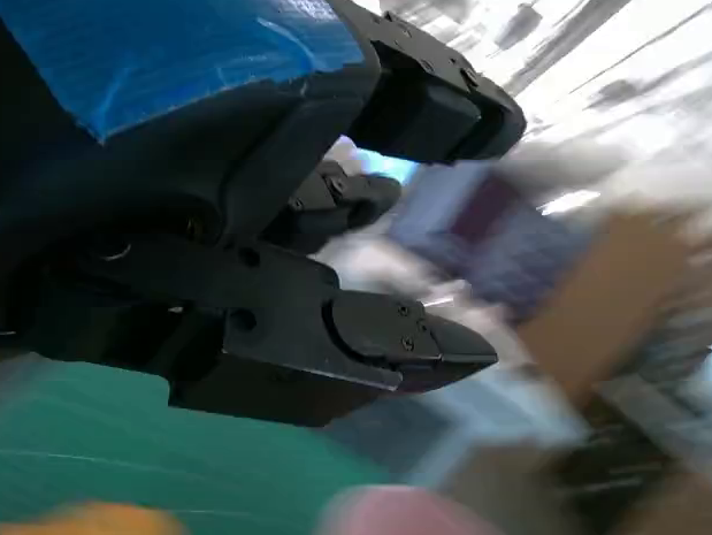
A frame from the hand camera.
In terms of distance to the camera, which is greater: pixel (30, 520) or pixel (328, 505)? pixel (328, 505)
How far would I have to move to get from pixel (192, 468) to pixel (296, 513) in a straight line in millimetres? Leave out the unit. 85
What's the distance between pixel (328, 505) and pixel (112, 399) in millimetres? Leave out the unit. 188
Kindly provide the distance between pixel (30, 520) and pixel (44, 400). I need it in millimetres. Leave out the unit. 89
